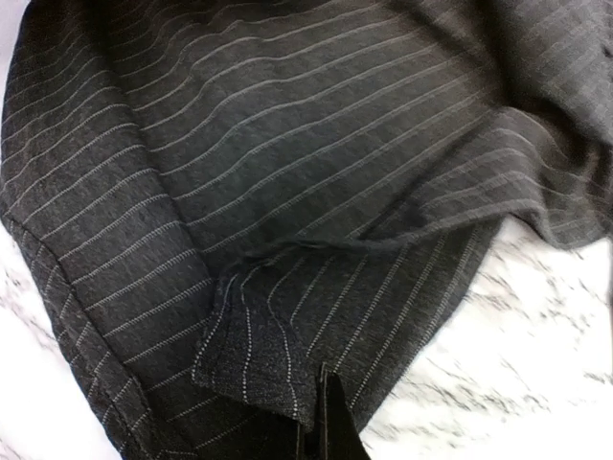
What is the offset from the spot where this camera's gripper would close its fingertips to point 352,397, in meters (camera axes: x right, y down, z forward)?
(0.017, 0.006, 0.008)

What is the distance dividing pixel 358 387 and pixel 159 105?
13.5 centimetres

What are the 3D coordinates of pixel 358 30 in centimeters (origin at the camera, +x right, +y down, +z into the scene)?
(3.0, -9.7, 14.1)

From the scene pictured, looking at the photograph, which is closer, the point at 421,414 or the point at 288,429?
the point at 288,429

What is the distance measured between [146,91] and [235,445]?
149 millimetres

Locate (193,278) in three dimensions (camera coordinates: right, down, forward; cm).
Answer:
(-3.8, 1.9, 11.7)

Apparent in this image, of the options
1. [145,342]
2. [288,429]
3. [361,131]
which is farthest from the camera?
[361,131]

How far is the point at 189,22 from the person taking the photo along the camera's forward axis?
132mm

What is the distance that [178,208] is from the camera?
123 millimetres

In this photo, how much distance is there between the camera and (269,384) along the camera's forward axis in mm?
81

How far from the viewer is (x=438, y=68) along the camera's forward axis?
5.66 inches

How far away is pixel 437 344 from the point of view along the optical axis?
128 mm

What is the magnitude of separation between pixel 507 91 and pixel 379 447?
0.636ft

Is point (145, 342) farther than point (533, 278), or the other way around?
point (533, 278)

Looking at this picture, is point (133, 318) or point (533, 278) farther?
point (533, 278)

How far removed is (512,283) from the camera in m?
0.136

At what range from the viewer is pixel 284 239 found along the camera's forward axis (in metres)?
0.124

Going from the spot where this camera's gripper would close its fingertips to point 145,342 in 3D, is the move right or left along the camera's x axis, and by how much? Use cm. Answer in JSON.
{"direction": "left", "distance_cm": 5.9}

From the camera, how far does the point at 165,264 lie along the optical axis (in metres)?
0.116

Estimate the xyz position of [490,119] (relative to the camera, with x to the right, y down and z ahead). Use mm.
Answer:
(95, -53, 139)

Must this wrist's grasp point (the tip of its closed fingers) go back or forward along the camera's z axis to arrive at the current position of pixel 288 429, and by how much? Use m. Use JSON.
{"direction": "back", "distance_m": 0.028}

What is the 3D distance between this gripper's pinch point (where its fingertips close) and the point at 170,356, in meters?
0.052

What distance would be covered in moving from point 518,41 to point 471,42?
0.095ft

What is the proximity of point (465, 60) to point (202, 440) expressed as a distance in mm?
218

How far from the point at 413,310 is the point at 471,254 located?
4.2cm

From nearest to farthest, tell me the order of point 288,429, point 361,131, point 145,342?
point 288,429 < point 145,342 < point 361,131

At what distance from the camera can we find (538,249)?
0.460 ft
